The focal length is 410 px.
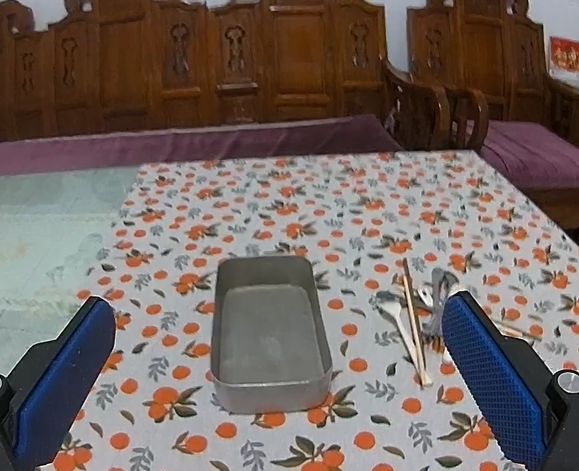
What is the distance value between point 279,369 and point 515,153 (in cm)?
114.2

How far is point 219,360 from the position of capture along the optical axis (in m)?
0.449

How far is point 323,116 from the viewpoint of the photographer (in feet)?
5.008

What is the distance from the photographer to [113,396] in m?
0.403

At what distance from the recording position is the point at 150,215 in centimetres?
72.8

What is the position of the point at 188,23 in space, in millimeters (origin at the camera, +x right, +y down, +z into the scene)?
(-393, -813, 1378)

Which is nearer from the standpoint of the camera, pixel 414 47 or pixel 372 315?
pixel 372 315

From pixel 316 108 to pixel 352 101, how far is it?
150 millimetres

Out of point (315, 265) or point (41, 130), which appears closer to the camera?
point (315, 265)

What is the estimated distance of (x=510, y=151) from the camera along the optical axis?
1.197m

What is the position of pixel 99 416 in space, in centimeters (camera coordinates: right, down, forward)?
(-20.2, 20.4, 37.7)

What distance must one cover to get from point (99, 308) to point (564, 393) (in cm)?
11.9

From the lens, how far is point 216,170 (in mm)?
899

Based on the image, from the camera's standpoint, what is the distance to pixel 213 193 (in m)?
0.803

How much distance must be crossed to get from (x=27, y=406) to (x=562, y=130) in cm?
188.4

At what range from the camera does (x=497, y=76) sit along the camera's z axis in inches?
59.28

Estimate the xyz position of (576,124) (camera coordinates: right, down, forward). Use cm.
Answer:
(119.9, -41.7, 132.7)

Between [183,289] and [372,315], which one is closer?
[372,315]

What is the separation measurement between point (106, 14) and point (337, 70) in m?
0.970

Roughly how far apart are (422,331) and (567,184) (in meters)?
0.985

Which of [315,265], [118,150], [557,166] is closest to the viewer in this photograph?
[315,265]

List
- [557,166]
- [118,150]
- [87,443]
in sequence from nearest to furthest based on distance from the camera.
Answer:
[87,443] → [557,166] → [118,150]

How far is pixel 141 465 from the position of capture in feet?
1.099
